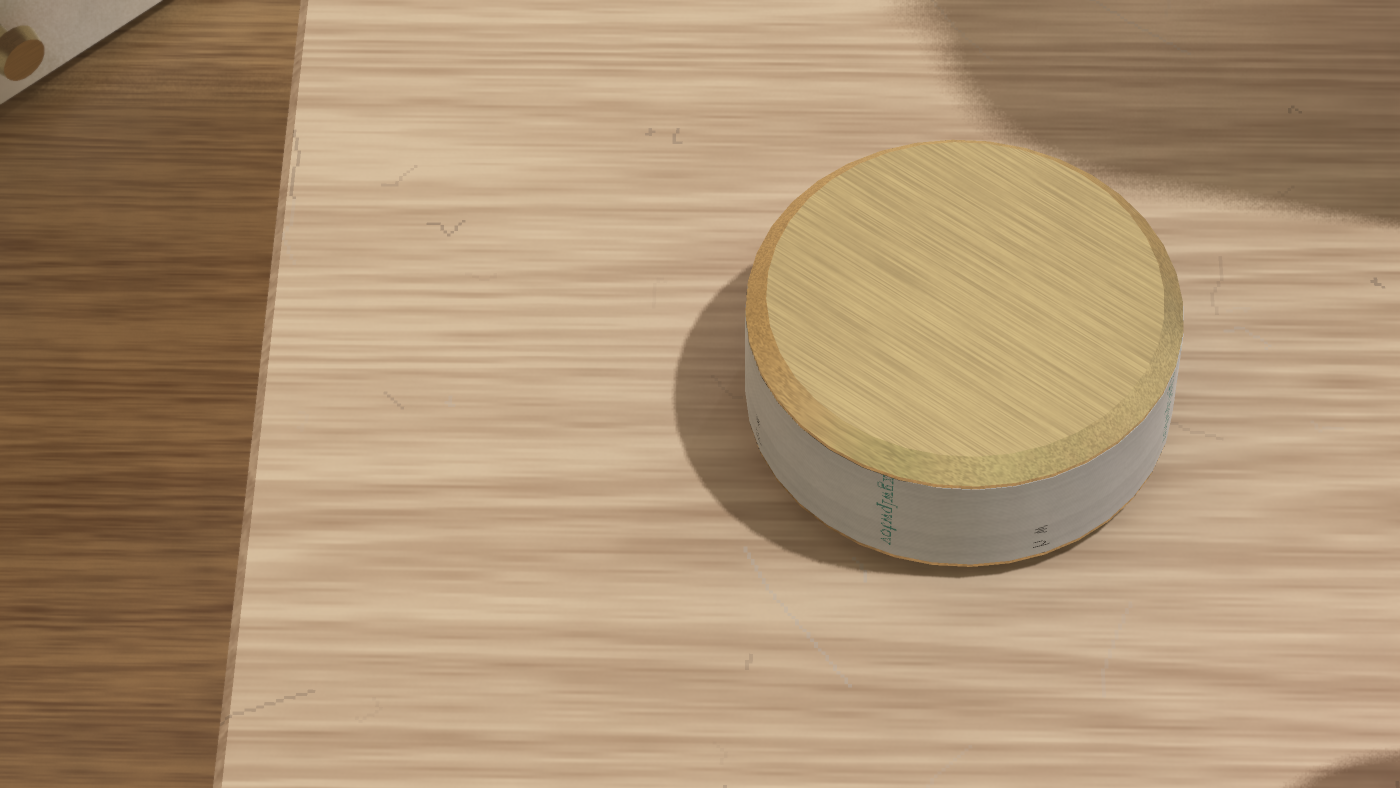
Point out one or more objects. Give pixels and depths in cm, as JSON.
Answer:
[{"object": "can", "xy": [962, 352], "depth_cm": 76.1}]

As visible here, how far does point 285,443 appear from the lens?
0.794 metres

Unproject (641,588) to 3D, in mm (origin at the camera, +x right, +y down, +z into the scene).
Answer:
(-11, 38, 772)

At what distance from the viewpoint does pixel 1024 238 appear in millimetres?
778

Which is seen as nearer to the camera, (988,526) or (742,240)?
(988,526)

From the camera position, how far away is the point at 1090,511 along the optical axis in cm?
76.7

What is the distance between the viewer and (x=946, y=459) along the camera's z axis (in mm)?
747

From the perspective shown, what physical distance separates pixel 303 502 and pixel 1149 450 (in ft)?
0.545

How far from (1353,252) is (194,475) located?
109.0 centimetres

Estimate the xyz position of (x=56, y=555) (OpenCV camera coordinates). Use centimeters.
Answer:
(-29.4, 7.4, 181.7)

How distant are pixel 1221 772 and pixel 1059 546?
0.056 m

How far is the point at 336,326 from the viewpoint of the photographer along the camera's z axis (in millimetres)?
811

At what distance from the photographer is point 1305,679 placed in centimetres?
75.8

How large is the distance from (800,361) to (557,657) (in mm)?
73

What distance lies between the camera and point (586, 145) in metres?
0.839

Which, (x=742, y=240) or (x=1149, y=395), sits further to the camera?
(x=742, y=240)

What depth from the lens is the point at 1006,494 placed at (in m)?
0.751

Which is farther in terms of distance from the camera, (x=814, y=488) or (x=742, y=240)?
(x=742, y=240)
